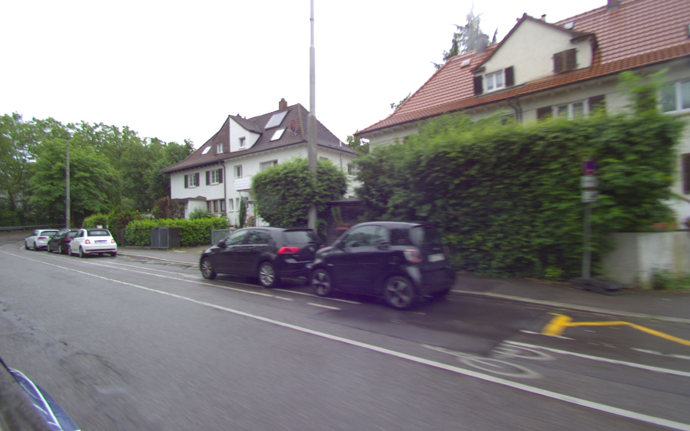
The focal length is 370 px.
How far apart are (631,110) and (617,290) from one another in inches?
137

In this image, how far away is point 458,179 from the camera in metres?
9.34

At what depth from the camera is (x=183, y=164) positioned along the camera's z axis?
124ft

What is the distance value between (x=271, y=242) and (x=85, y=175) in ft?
129

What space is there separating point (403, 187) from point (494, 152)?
2855mm

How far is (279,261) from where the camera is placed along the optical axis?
842 centimetres

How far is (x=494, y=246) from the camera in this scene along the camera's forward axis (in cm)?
891

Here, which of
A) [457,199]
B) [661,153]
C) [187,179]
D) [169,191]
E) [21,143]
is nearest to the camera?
[661,153]

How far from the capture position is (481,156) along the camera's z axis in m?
8.75

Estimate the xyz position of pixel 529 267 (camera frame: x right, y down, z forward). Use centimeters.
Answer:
(424, 118, 861)

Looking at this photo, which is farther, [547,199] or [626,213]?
[547,199]

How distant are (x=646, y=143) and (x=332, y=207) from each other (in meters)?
8.48

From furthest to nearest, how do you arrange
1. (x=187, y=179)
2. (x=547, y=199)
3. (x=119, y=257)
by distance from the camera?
(x=187, y=179), (x=119, y=257), (x=547, y=199)

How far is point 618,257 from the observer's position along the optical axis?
7672 mm

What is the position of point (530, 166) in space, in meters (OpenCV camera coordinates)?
(4.12, -1.07, 8.28)

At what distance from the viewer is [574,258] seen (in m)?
8.02

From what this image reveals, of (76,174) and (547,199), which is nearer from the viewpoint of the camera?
(547,199)

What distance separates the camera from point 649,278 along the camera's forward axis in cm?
737

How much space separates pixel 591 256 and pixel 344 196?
27.0ft

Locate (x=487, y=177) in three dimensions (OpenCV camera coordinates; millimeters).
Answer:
(3442, -908, 9044)

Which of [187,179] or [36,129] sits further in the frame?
[36,129]

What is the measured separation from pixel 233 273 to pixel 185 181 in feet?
101

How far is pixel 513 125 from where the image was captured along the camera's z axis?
853 cm
